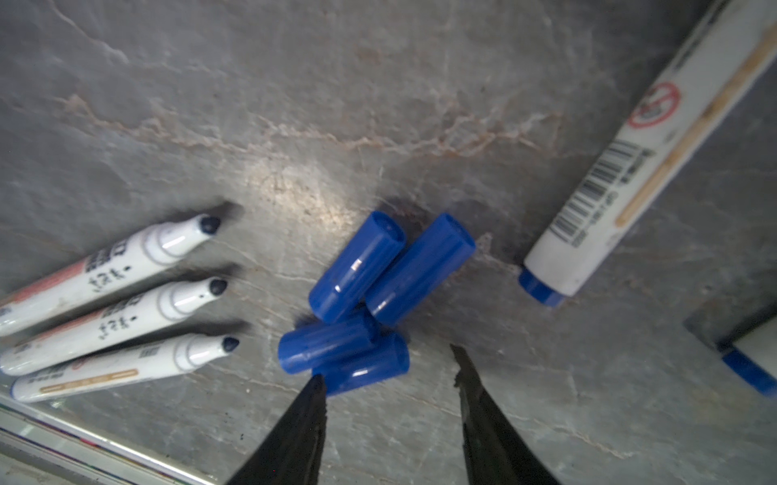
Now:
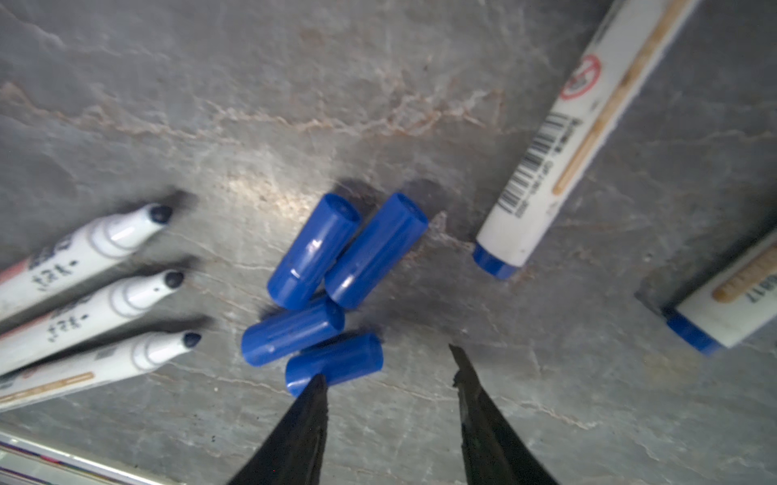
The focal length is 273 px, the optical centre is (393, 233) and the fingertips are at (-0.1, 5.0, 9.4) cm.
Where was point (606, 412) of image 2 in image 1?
[645, 443]
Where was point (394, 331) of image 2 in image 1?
[428, 348]
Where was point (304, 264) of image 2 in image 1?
[346, 279]
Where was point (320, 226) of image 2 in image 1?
[366, 243]
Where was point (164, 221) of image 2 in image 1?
[213, 232]
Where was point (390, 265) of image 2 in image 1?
[433, 285]
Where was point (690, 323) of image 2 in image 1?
[748, 359]
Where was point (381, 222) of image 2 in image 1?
[428, 242]
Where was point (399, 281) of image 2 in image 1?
[437, 299]
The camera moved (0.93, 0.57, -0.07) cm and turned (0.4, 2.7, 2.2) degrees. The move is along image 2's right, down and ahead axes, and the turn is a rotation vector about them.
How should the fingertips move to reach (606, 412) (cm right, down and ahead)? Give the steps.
In image 1: (645, 443)
Lens distortion: small
Without the rotation = (645, 443) rotated by (-0.4, -2.7, -2.2) degrees = (631, 428)
Parallax in x = 631 - 606 = 25 px
Pixels from centre = 631 - 393 = 238 px
Depth = (focal length × move right - pixels from centre × move ahead) / parallax = (273 × 0.93 - 238 × (-0.07)) / 25 = (253.89 - (-16.66)) / 25 = 270.55 / 25 = 10.8 cm
Right of the camera ≈ 8.4 cm
Down from the camera ≈ 6.7 cm
Offset = (right, down, depth) - fingertips = (8.4, 6.7, 10.8) - (-0.1, 5.0, 9.4) = (8.5, 1.7, 1.4) cm
Between the fingers? no
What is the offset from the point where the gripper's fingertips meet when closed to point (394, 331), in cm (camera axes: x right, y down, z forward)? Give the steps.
In image 1: (428, 348)
Lens distortion: small
Without the rotation = (428, 348) rotated by (-0.4, -2.7, -2.2) degrees = (419, 348)
Parallax in x = 419 - 394 = 25 px
Pixels from centre = 419 - 393 = 26 px
Depth = (focal length × move right - pixels from centre × move ahead) / parallax = (273 × 0.93 - 26 × (-0.07)) / 25 = (253.89 - (-1.82)) / 25 = 255.71 / 25 = 10.2 cm
Right of the camera ≈ 0.0 cm
Down from the camera ≈ 3.4 cm
Offset = (right, down, depth) - fingertips = (0.0, 3.4, 10.2) - (-0.1, 5.0, 9.4) = (0.1, -1.6, 0.8) cm
Between the fingers? maybe
